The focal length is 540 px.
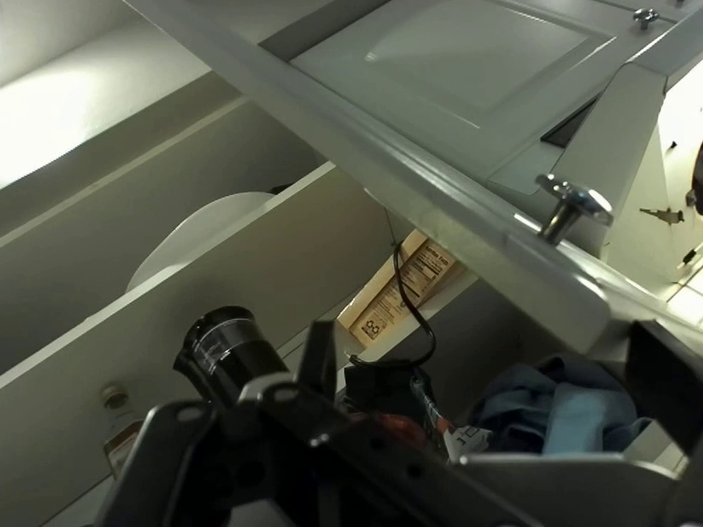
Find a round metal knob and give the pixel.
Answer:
[573,205]

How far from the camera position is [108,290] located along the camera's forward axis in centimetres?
90.3

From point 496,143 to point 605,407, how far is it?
1.033ft

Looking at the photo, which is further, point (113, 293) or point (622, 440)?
point (113, 293)

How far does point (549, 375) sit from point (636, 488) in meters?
0.520

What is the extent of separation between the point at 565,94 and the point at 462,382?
380 mm

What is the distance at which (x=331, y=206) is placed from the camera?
30.64 inches

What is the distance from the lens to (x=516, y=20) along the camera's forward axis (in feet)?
2.586

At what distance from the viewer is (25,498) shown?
2.401ft

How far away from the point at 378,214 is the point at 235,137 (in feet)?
0.902

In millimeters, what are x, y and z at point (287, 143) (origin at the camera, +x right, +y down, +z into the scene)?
(-112, -213, 959)

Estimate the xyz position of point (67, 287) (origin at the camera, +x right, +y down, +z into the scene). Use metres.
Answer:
(-0.441, 0.037, 0.865)

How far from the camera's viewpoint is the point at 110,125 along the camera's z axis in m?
0.822

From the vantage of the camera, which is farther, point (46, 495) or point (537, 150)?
point (46, 495)

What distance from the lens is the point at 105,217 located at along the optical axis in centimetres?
85.1

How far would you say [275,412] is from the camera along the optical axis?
10.9 cm

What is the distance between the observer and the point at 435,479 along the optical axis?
8.0 cm

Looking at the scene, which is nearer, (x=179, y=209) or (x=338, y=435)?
(x=338, y=435)
